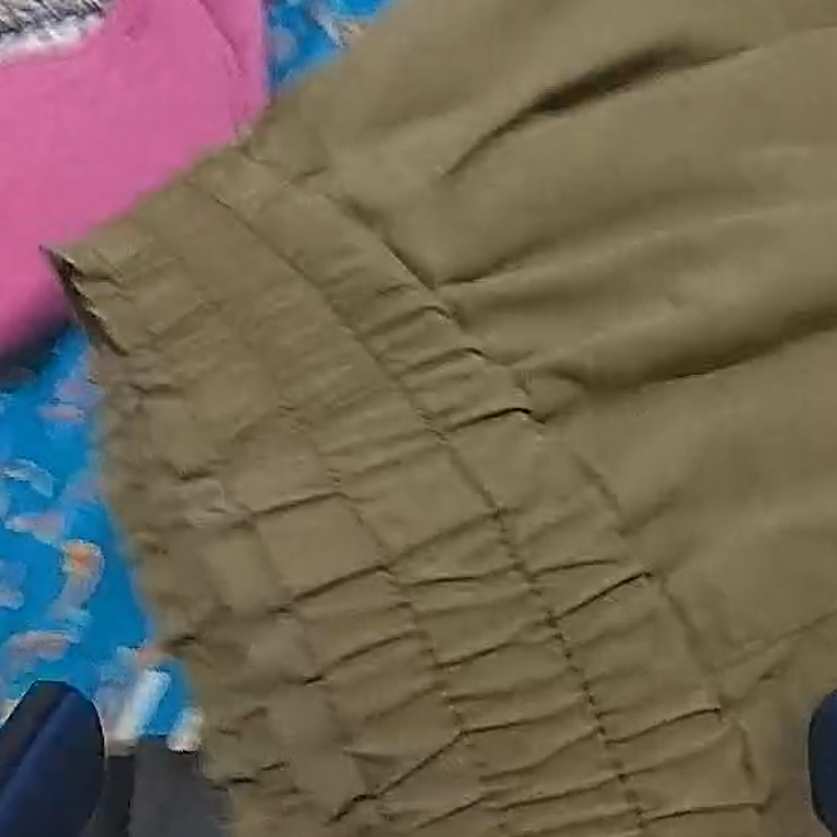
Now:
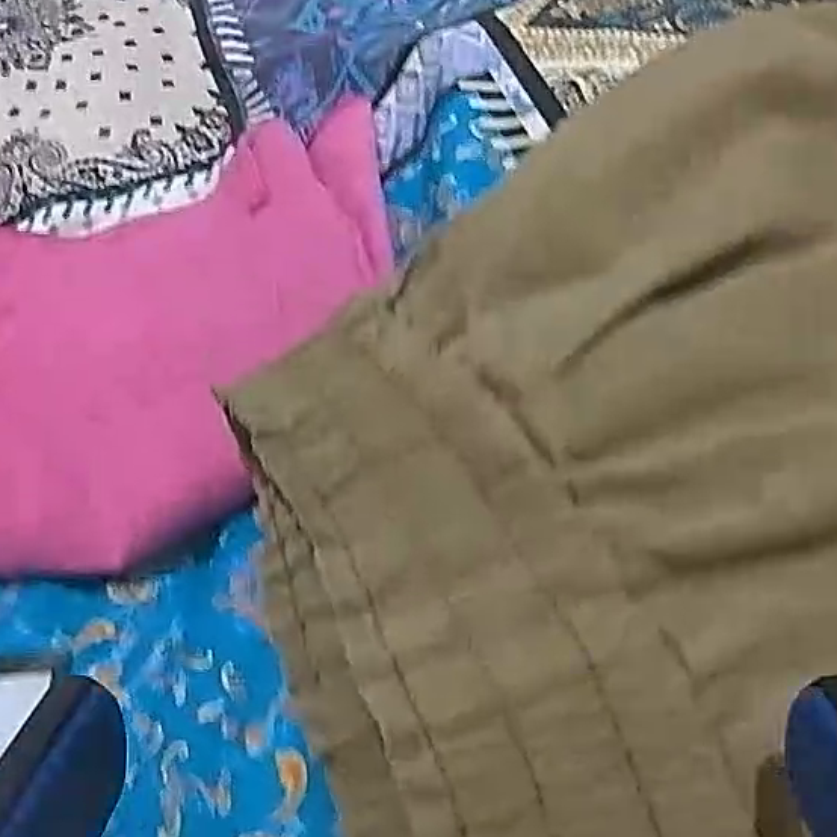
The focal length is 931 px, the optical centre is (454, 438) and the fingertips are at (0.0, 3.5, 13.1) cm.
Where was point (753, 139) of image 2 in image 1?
out of view
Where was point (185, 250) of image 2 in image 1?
[63, 77]
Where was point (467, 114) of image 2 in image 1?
out of view
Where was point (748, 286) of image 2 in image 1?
[649, 99]
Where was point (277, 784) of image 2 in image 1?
[62, 572]
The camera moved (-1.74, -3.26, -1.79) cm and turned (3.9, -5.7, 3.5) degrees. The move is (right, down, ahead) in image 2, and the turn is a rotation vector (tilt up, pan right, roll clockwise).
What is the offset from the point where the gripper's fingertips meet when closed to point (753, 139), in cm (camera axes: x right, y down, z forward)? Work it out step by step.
Match in image 1: out of view, so can't triangulate
Depth by eye: about 22.1 cm
Right of the camera: about 7.7 cm
Down from the camera: about -7.6 cm
From the fingertips = (right, down, depth) - fingertips = (7.7, -7.6, 22.1) - (0.0, 3.5, 13.1) = (7.7, -11.1, 9.0) cm
Is that point where the fingertips would close? no
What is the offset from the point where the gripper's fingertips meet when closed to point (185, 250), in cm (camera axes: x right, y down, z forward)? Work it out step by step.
Match in image 1: (63, 77)
Lens distortion: too large to triangulate
Depth by eye: about 34.4 cm
Right of the camera: about -10.4 cm
Down from the camera: about -7.3 cm
From the fingertips = (right, down, depth) - fingertips = (-10.4, -7.3, 34.4) - (0.0, 3.5, 13.1) = (-10.4, -10.8, 21.3) cm
Is that point where the fingertips would close? no
